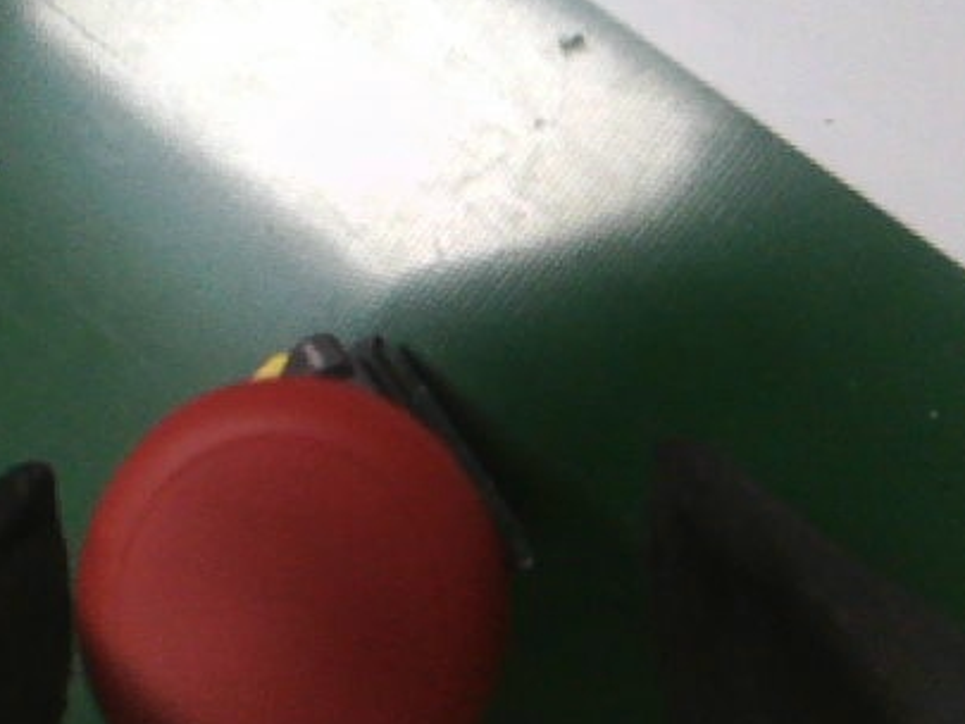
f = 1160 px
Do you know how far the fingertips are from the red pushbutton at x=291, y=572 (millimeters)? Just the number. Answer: 21
